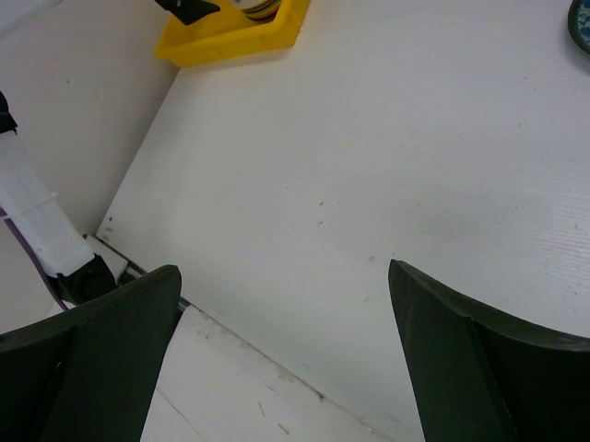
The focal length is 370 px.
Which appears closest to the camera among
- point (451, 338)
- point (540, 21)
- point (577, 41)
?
point (451, 338)

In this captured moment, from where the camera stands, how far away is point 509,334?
0.073 metres

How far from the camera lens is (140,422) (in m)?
0.111

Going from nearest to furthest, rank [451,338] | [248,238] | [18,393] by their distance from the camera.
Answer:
[18,393]
[451,338]
[248,238]

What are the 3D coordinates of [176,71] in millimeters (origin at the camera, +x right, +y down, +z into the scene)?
(-290, -368, 872)

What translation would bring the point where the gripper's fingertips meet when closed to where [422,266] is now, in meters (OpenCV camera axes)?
(0.139, 0.026, 0.238)

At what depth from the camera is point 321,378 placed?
407 millimetres

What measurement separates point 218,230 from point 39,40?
503mm

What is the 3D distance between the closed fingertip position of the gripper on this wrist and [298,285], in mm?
320

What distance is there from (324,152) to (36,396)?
0.473 meters

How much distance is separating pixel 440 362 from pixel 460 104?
0.402m

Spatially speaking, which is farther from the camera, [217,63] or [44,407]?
[217,63]

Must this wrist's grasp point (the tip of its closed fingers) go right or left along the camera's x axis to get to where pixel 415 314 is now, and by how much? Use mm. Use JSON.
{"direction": "right", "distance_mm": 44}

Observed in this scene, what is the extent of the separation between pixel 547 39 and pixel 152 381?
0.493m

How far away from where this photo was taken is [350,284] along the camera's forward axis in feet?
1.394

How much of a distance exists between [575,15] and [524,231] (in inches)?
9.41

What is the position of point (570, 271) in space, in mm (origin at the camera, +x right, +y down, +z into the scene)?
(240, 42, 316)

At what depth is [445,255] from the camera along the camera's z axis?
0.378 m

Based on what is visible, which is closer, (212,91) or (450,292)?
(450,292)

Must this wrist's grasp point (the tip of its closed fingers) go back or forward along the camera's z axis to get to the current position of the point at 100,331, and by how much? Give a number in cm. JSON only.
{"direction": "back", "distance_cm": 6.0}

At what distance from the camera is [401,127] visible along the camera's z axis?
18.03 inches

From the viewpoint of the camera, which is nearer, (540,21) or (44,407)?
(44,407)

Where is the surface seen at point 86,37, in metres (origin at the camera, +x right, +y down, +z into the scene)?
(-0.421, -0.373, 0.719)

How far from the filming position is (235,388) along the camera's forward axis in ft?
1.512

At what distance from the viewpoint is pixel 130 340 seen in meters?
0.105

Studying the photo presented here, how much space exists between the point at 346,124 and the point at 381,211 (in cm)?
14.7

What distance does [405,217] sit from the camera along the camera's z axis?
1.362 feet
